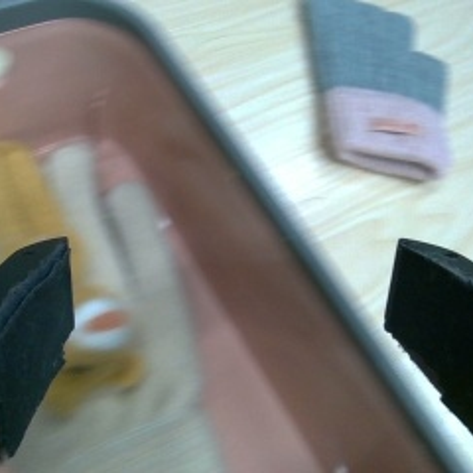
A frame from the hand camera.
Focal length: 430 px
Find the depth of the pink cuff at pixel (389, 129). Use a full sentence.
The pink cuff at pixel (389, 129) lies at roughly 26.6 cm from the camera.

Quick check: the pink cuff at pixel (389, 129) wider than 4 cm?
yes

